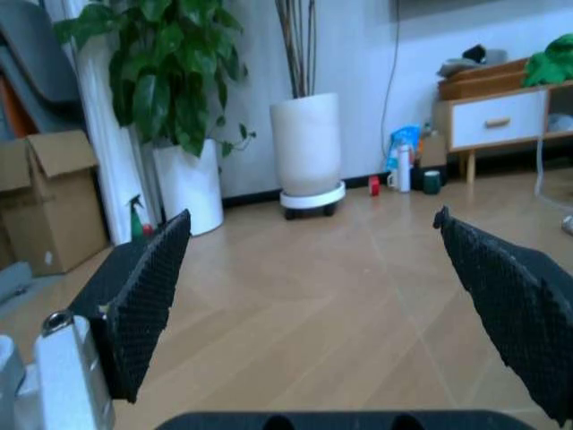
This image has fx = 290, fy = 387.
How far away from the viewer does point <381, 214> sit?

60.9 in

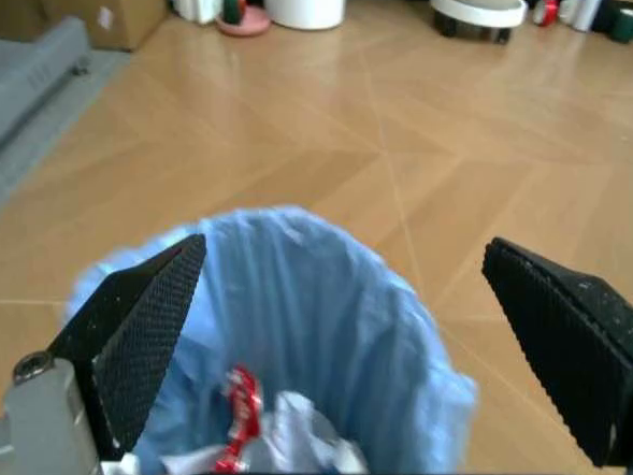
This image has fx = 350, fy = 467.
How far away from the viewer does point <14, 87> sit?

30.5 in

